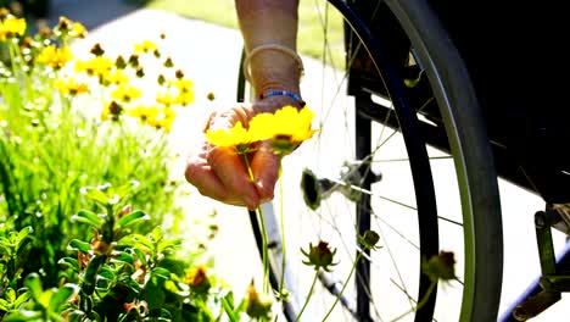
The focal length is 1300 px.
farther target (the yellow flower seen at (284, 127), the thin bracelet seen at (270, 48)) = The thin bracelet
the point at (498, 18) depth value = 5 feet
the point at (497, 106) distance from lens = 5 feet
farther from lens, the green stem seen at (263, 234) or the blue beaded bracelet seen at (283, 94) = The blue beaded bracelet
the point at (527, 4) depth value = 5 feet
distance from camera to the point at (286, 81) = 5 feet
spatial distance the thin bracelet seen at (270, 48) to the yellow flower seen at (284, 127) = 1 foot
